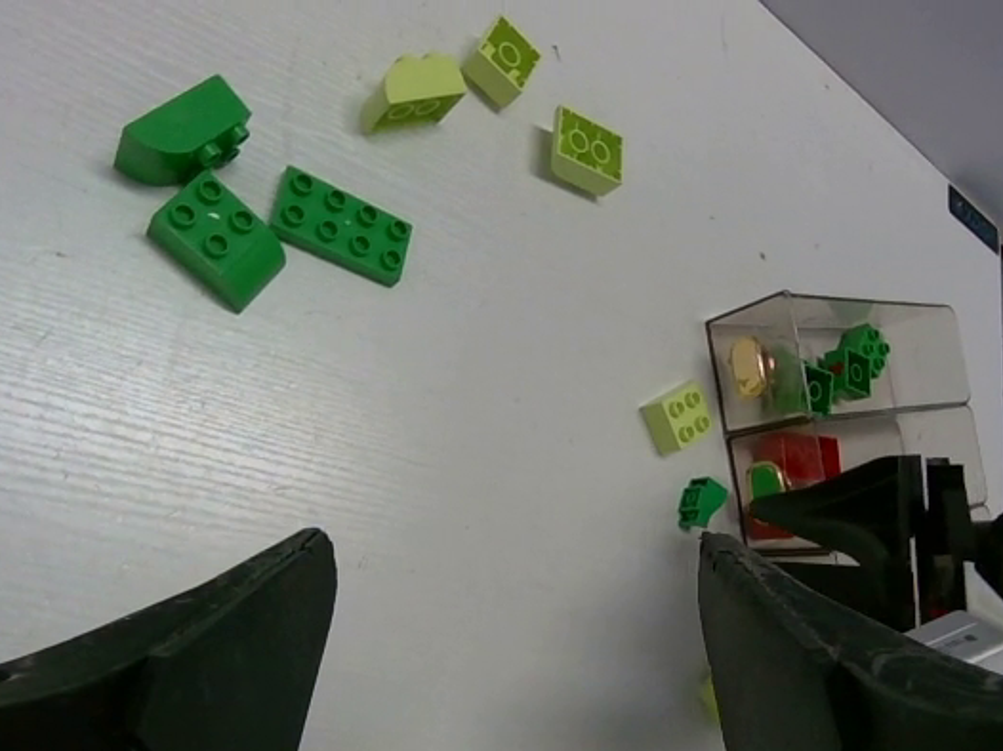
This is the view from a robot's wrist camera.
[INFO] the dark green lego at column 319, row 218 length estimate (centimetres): 6
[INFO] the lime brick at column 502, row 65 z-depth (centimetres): 40
